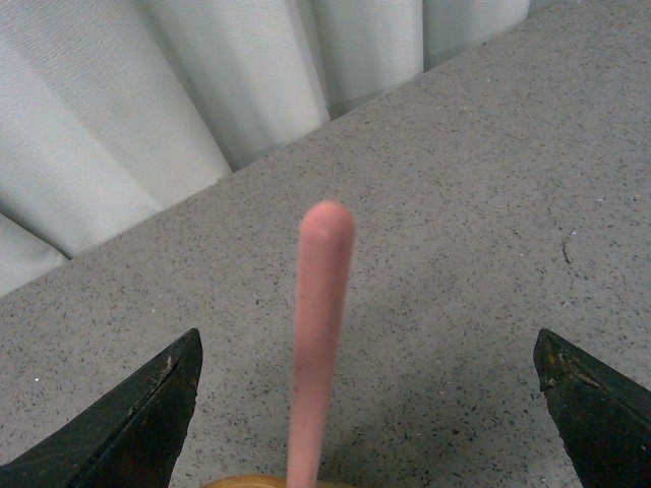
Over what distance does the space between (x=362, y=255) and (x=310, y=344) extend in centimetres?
23.0

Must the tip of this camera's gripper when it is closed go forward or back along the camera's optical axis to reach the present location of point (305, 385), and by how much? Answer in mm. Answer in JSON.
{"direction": "back", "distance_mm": 25}

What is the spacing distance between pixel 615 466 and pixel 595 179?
0.270 m

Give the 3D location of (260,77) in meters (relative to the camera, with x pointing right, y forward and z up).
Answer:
(-0.055, 0.343, 0.146)

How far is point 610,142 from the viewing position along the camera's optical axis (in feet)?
0.991

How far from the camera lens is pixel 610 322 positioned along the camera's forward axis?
0.237 m

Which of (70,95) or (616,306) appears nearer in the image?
(616,306)

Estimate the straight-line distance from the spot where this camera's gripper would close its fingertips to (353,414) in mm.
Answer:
161

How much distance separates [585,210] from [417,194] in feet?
0.379

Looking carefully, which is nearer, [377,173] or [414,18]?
[377,173]

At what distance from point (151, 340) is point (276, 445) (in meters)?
0.125

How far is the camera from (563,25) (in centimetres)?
38.0

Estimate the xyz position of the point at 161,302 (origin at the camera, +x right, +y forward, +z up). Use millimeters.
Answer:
(-128, 313, -42)

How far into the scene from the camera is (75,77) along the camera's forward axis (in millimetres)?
256

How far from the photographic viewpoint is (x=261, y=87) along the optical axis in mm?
352

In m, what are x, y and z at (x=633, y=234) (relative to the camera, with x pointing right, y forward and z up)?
(0.201, 0.262, 0.010)

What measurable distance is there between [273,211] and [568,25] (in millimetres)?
329

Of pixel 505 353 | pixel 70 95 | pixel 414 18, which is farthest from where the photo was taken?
pixel 414 18

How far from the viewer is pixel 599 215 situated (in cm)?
27.4

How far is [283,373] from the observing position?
0.263 m

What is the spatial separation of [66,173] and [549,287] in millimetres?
359

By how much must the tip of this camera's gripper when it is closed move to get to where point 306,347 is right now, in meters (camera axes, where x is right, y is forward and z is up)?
(-0.011, -0.031, 0.006)

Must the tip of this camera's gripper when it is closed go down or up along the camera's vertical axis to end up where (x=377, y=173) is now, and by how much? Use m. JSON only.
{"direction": "up", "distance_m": 0.085}

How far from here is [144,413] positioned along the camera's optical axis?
7.3cm

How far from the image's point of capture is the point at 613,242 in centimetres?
26.2

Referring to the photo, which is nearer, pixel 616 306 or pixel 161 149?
pixel 616 306

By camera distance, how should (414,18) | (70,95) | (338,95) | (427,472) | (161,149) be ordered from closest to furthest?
(427,472), (70,95), (161,149), (414,18), (338,95)
